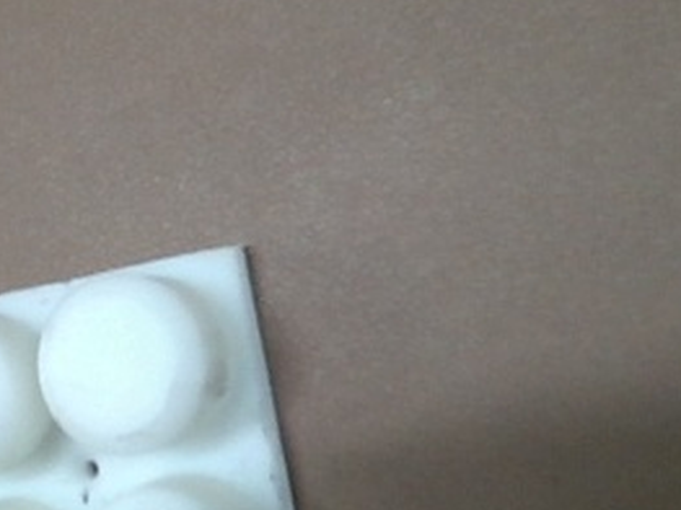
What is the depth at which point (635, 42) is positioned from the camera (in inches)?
6.12

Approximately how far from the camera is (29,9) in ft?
0.575

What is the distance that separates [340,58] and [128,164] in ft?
0.132

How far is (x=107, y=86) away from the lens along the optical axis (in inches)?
6.75

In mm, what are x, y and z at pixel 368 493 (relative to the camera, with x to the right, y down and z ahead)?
(4, 37, 159)

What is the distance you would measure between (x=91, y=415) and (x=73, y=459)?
19 mm

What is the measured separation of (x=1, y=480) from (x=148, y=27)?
8.1 centimetres

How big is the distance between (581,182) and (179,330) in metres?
0.063

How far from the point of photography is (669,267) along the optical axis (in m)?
0.153

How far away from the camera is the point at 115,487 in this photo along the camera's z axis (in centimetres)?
15.9

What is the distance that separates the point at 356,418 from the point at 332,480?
1.1 centimetres

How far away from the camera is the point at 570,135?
0.157m

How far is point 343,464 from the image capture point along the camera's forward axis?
6.30 inches

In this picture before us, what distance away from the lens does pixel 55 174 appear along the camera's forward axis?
0.172 meters

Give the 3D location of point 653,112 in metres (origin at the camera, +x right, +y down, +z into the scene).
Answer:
(0.044, -0.021, 0.154)

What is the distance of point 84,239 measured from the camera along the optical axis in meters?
0.171

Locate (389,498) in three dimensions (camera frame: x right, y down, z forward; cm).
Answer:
(0.7, 3.7, 15.8)

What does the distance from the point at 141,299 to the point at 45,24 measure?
6.1cm
